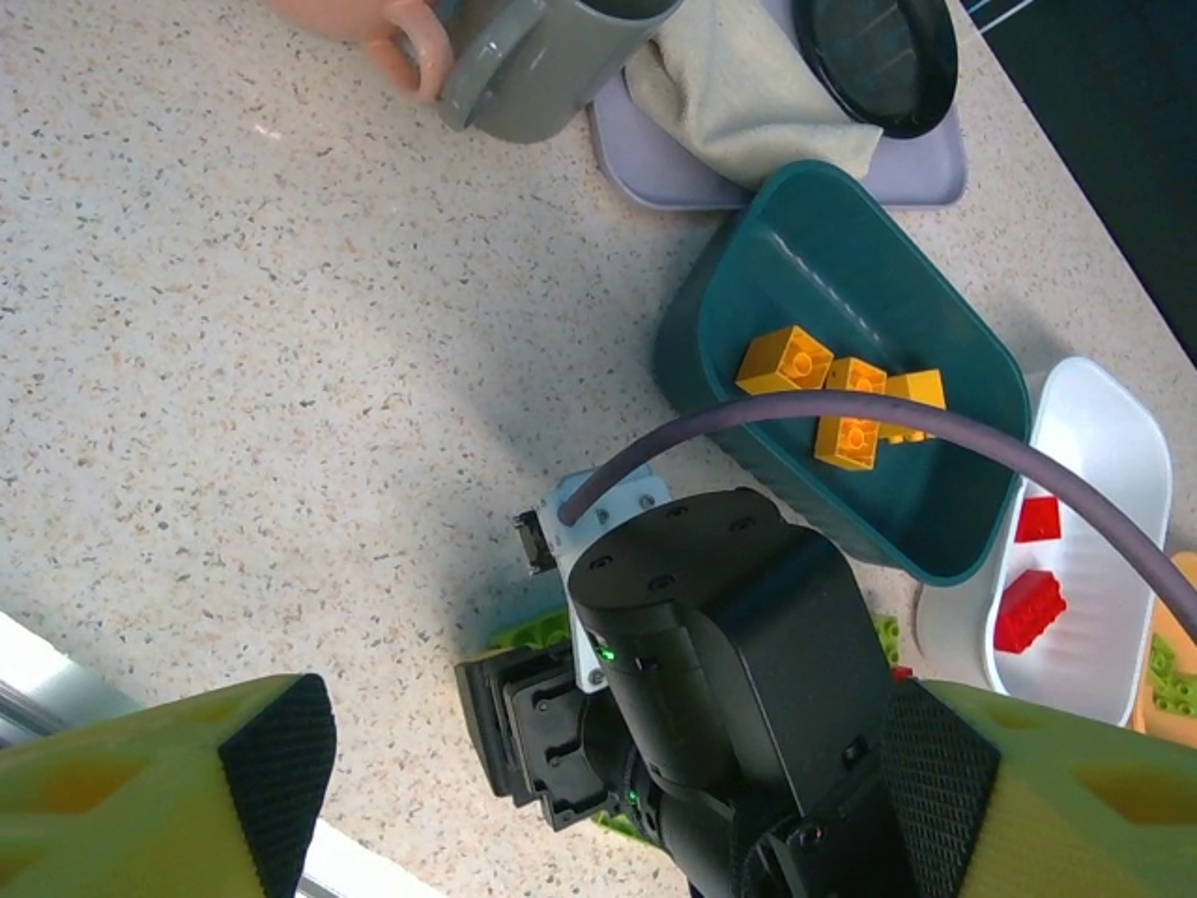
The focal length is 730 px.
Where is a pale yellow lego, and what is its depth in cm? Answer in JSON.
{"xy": [782, 360], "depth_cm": 39.9}
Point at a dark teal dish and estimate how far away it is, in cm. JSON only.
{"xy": [816, 260], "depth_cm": 45.9}
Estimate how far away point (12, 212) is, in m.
0.284
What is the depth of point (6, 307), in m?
0.281
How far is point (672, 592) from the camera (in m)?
0.162
